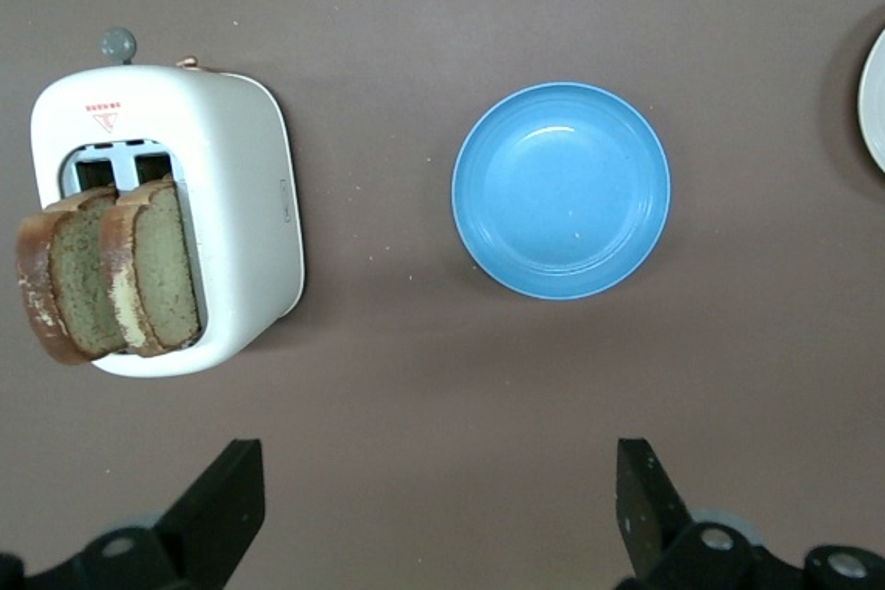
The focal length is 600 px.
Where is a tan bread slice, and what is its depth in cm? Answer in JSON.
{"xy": [61, 279], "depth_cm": 35.6}
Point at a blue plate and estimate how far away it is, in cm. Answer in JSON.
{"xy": [562, 180], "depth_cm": 56.1}
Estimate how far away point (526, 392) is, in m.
0.60
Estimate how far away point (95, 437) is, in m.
0.61
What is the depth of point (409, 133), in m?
0.56
